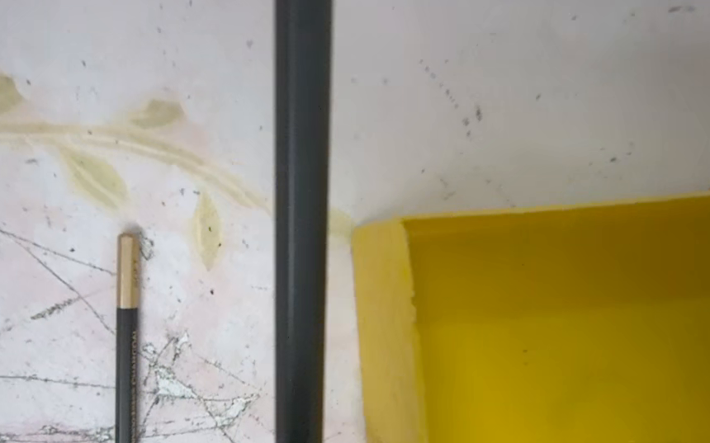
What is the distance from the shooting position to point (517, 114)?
23.4cm

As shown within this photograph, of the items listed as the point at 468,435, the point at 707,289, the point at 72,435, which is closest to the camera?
the point at 72,435

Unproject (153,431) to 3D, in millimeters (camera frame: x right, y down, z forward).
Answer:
(-76, 74, 195)

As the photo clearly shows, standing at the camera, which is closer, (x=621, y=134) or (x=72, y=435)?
(x=72, y=435)

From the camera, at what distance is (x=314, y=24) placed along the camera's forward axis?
0.07m

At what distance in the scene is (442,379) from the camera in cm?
22.0

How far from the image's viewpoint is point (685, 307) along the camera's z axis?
0.793 ft

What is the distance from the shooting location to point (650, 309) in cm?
23.9

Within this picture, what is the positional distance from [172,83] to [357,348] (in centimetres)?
11.6

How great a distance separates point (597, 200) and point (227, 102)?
0.15 m

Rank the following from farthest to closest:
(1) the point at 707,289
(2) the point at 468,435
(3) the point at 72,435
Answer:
(1) the point at 707,289, (2) the point at 468,435, (3) the point at 72,435

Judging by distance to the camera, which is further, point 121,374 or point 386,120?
point 386,120

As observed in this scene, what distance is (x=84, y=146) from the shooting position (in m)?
0.20

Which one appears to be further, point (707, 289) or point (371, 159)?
point (707, 289)

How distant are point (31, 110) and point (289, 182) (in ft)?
0.54

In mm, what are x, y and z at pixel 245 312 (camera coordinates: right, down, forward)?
(-42, 32, 205)

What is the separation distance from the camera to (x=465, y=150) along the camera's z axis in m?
0.23

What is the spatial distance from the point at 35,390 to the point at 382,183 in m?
0.15

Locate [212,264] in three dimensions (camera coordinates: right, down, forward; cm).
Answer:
(-5.4, 1.5, 20.3)

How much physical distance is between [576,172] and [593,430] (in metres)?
0.10

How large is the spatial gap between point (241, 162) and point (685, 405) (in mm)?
203

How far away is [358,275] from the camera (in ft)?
0.68

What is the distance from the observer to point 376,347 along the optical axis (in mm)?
185
